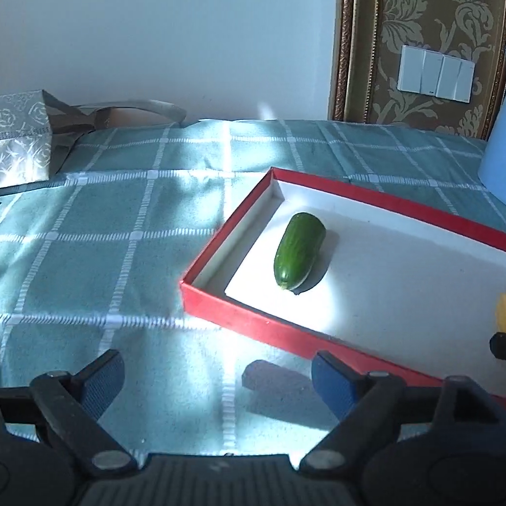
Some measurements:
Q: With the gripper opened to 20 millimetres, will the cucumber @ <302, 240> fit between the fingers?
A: Nope
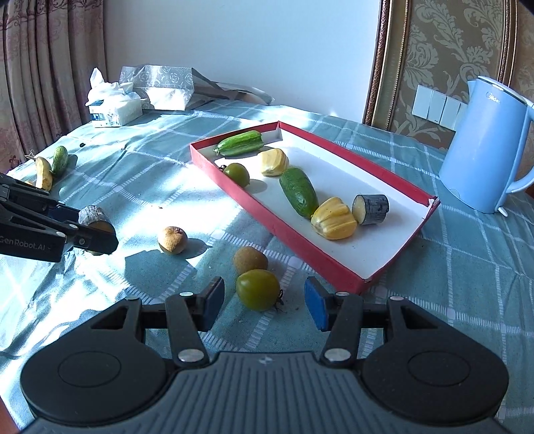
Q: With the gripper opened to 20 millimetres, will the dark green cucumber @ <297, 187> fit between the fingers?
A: Nope
